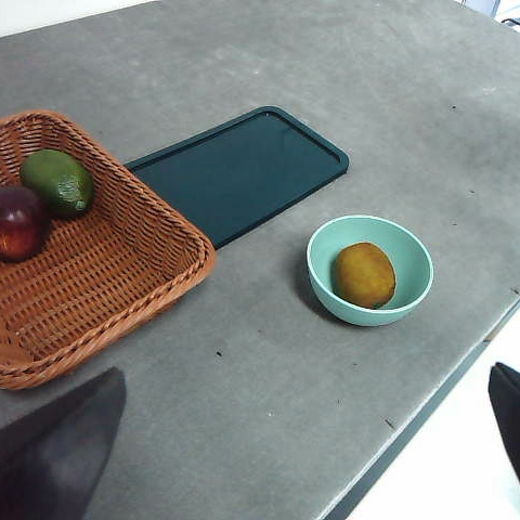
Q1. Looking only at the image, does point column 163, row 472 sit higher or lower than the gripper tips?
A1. lower

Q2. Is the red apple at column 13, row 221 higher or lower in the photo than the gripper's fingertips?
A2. higher

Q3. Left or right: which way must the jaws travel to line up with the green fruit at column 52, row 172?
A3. left

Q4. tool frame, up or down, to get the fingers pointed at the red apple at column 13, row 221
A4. down

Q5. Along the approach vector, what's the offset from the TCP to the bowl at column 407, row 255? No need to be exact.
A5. 36 centimeters

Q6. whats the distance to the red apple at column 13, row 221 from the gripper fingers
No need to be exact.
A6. 40 centimeters

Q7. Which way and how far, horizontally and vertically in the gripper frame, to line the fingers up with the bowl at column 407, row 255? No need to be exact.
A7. 10 centimeters right, 10 centimeters down

